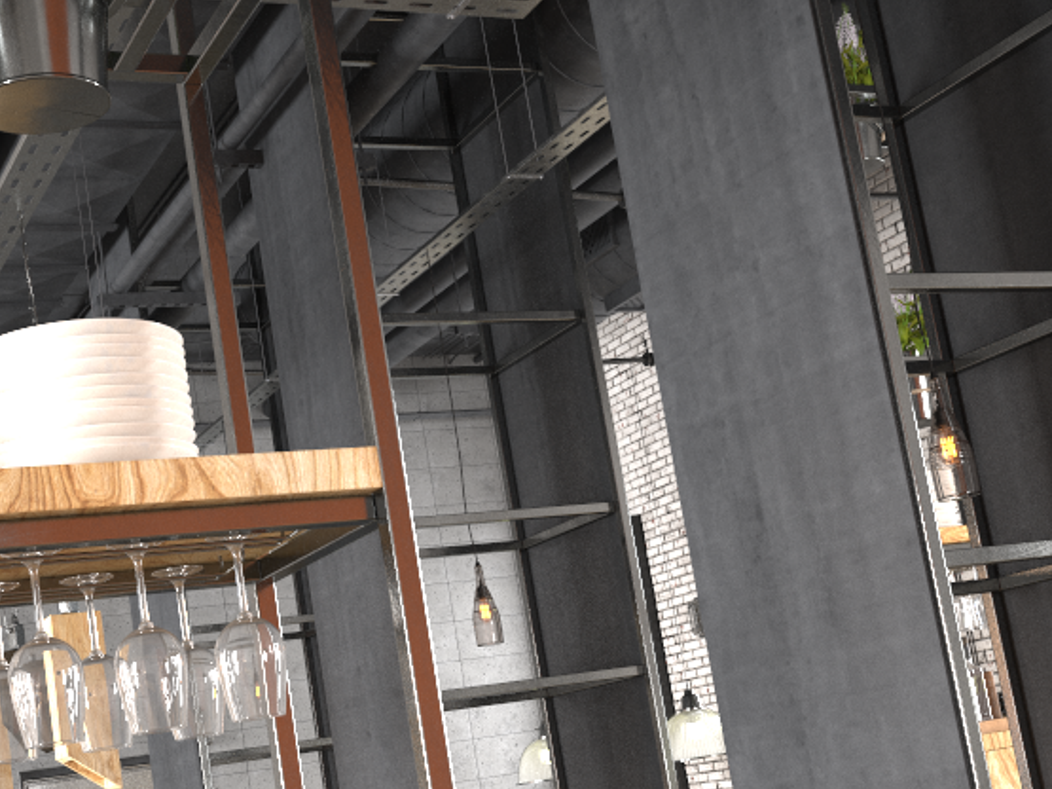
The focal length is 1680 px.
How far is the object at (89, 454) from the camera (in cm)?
255.4
